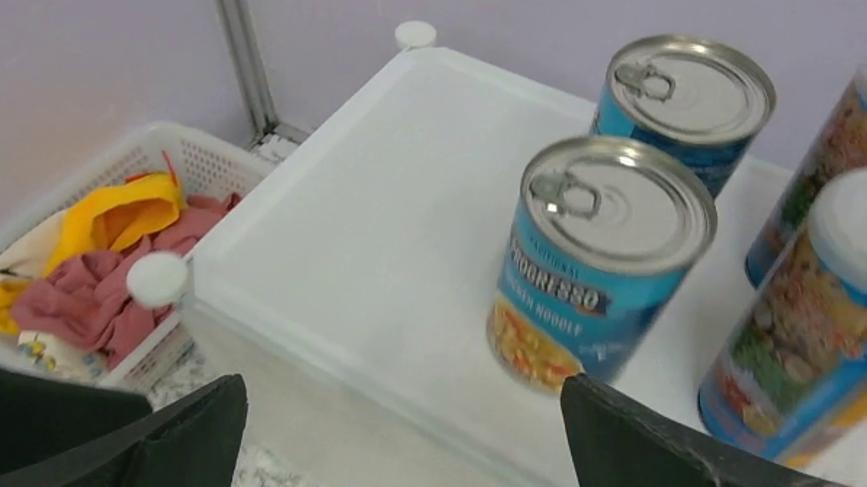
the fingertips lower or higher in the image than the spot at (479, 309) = lower
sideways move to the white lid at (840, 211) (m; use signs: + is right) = +0.16
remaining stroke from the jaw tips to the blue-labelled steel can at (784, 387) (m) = 0.05
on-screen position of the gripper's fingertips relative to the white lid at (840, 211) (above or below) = below
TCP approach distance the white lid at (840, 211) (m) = 0.08
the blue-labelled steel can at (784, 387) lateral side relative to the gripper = right
